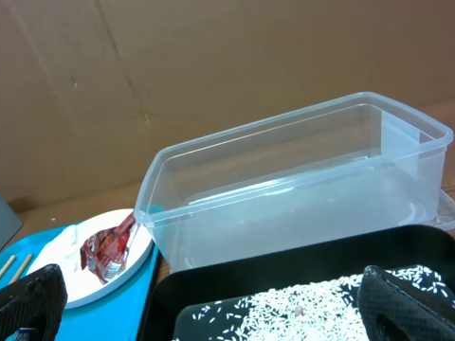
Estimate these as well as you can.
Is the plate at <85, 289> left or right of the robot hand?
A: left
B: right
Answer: A
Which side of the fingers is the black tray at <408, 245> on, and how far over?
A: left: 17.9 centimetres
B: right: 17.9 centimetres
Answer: B
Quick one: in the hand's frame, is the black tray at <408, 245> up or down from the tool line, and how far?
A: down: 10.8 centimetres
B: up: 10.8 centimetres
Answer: A
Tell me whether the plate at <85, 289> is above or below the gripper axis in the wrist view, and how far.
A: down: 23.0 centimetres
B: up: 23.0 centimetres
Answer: A
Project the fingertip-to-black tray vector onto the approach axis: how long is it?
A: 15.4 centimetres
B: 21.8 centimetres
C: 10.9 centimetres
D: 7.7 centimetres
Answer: A
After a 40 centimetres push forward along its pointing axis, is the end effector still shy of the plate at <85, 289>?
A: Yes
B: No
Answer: B
